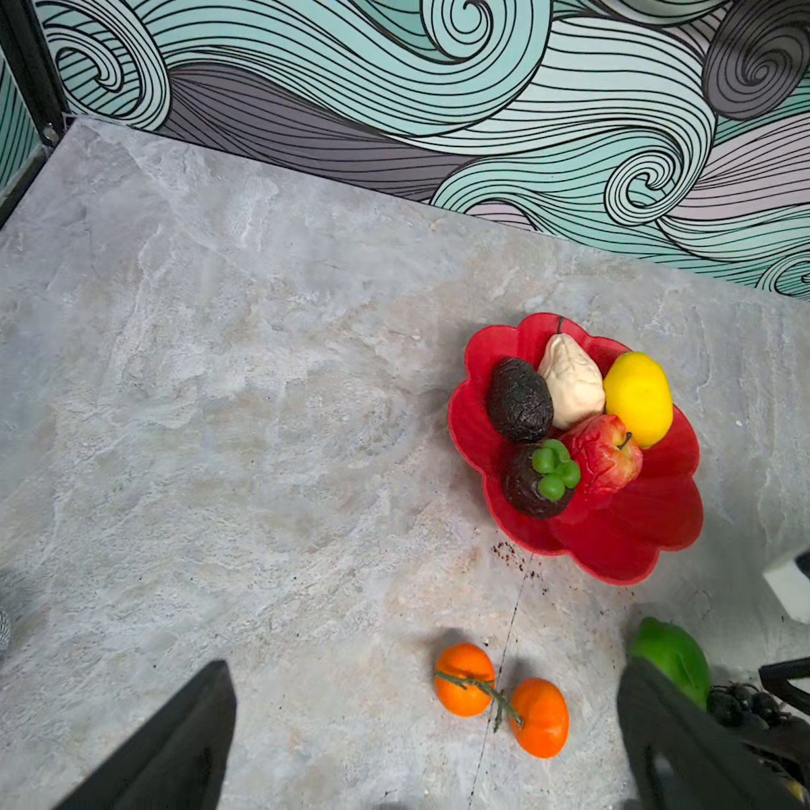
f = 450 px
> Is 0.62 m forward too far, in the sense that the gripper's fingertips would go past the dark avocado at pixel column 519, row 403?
yep
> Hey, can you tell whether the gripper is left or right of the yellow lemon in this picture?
left
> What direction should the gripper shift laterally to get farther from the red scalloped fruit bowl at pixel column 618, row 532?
left
